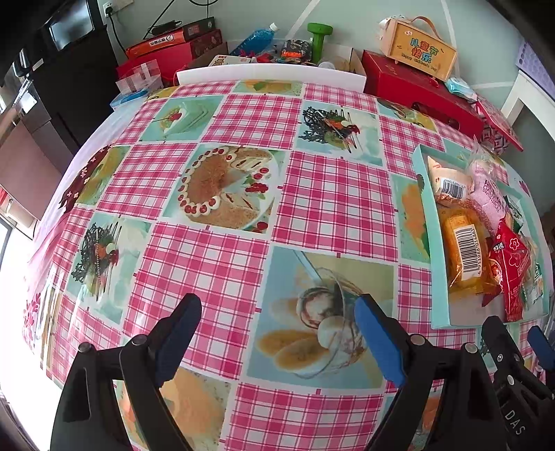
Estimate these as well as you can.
[INFO] depth to the surface at <244, 248> (centimeters): 19.4
[INFO] camera-to-surface at <359, 246> distance (centimeters): 19.3
[INFO] nearer the camera, the surface at <430, 137> or the surface at <329, 196>: surface at <329, 196>
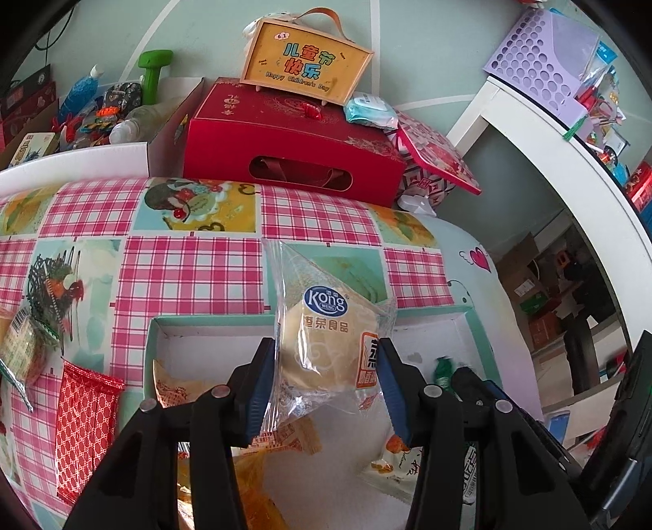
[INFO] depth to the surface at <483, 284> (centimeters): 32.8
[INFO] camera-to-surface at <182, 407> distance (centimeters): 6.9
[INFO] nearer the camera, the surface at <181, 197> or the surface at <379, 342>: surface at <379, 342>
